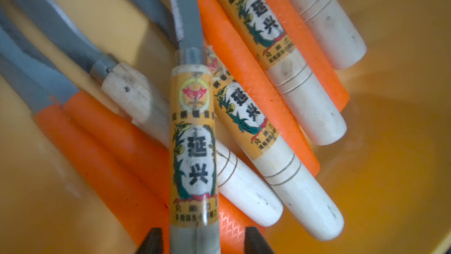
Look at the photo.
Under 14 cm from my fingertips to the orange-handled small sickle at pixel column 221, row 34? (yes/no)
Yes.
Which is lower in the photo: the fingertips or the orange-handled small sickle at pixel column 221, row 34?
The fingertips.
